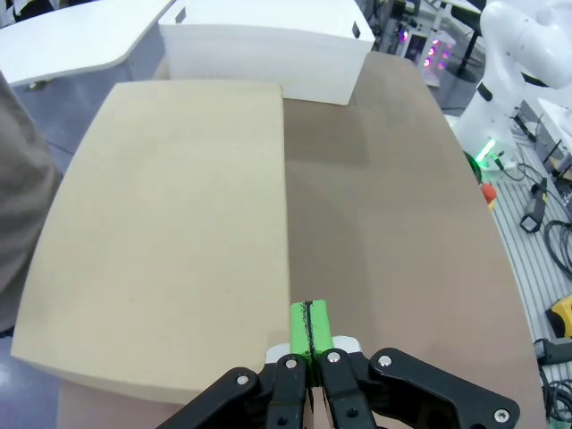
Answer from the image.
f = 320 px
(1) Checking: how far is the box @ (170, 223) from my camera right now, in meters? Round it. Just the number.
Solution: 0.24
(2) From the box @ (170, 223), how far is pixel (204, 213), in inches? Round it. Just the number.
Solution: 1
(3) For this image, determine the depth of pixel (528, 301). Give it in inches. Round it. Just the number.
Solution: 21
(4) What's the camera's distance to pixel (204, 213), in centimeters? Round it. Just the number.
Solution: 25
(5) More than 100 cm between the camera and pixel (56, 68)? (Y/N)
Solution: N
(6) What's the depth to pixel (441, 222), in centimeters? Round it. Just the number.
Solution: 44
